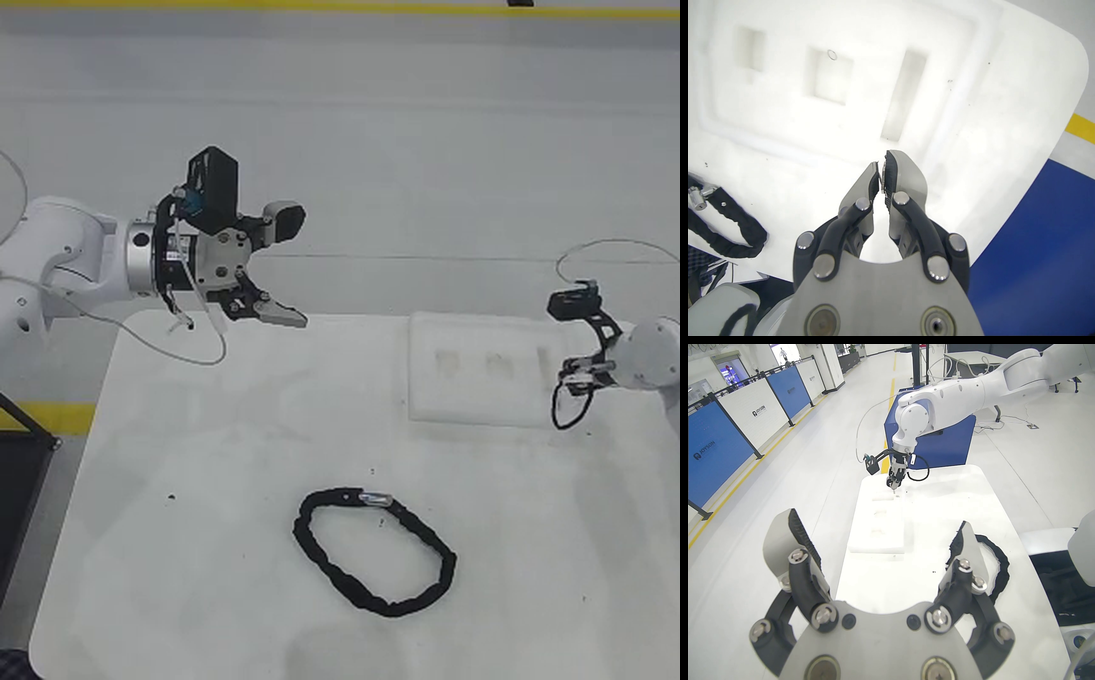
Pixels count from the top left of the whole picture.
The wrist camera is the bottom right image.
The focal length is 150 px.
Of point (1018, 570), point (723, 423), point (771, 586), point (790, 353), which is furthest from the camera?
point (790, 353)

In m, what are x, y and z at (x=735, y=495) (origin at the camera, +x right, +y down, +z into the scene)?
(-2.266, -0.299, 2.218)

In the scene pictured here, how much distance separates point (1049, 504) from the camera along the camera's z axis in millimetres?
1194

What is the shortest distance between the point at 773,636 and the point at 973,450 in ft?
7.425

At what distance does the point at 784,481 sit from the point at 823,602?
2582 millimetres

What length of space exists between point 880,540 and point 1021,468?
182.3cm

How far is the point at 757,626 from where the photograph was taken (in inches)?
2.50

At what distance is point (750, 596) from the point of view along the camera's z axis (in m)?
1.180

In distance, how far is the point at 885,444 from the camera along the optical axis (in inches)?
88.94

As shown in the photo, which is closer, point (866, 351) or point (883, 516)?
point (883, 516)

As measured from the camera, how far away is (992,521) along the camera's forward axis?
0.536m

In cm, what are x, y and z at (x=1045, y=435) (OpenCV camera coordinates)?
(208.4, -102.5, 176.7)

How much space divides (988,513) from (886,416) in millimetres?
3058

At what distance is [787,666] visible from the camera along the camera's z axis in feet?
0.152

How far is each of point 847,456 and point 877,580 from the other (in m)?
2.141

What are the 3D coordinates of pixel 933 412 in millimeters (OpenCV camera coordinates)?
(131, -264, 384)

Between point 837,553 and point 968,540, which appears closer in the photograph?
point 968,540

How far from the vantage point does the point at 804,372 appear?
13.720ft

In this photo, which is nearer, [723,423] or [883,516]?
[883,516]

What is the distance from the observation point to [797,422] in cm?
386.1

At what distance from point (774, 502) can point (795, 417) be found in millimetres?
3683

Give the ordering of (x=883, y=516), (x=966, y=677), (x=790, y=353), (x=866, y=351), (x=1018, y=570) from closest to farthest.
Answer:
(x=966, y=677) → (x=1018, y=570) → (x=883, y=516) → (x=790, y=353) → (x=866, y=351)

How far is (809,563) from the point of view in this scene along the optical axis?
0.081 meters
